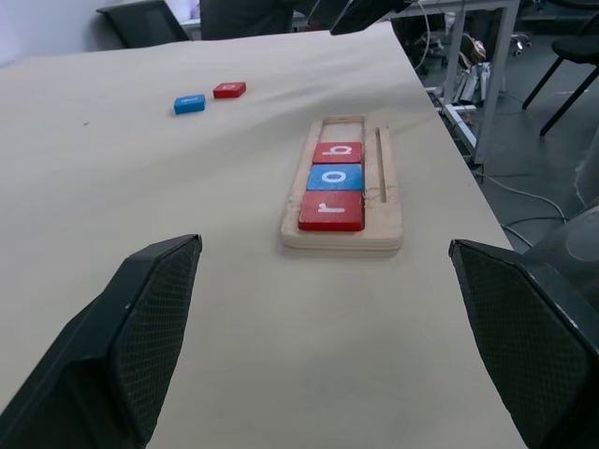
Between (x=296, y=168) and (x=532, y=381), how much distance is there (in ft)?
0.662

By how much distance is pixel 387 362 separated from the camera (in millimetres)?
125

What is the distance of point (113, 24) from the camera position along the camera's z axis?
1023 millimetres

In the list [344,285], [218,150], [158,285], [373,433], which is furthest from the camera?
[218,150]

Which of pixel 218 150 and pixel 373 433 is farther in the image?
pixel 218 150

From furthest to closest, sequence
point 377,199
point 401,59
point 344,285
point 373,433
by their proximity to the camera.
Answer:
point 401,59 > point 377,199 > point 344,285 > point 373,433

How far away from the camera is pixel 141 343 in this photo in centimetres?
6.4

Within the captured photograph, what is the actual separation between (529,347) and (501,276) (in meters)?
0.015

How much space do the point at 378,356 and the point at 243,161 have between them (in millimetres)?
181

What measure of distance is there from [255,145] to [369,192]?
0.387ft

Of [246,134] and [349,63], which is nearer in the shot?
[246,134]

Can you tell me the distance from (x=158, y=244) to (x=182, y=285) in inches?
0.47

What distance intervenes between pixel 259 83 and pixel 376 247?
31.7 centimetres

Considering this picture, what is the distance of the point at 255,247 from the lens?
18.8 centimetres

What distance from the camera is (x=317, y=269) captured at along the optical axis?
170mm

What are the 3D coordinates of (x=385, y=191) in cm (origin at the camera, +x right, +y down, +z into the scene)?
(4.8, -2.0, 20.5)

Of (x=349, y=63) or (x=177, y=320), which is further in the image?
(x=349, y=63)

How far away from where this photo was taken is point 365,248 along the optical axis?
0.176 m

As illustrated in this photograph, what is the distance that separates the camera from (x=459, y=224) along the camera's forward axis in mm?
186

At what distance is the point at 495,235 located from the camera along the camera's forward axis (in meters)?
0.177

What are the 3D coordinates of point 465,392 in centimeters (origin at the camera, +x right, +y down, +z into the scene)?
(4.9, 4.9, 10.8)

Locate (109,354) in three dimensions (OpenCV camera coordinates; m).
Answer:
(-0.029, 0.020, 0.056)

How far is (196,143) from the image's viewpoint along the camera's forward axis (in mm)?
302
